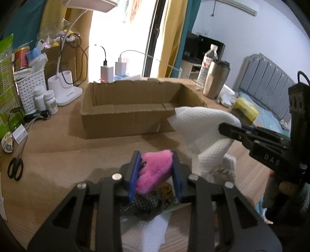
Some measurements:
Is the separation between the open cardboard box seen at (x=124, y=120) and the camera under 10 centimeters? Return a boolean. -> False
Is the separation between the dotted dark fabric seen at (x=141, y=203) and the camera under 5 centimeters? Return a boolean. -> False
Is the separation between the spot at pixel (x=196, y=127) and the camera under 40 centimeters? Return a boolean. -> True
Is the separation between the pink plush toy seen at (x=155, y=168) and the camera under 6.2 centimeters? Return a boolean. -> False
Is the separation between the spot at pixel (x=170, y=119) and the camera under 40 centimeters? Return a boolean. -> True
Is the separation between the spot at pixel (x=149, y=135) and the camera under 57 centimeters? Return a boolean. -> True
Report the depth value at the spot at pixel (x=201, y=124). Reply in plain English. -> The spot at pixel (x=201, y=124) has a depth from the camera of 17.5 centimeters.
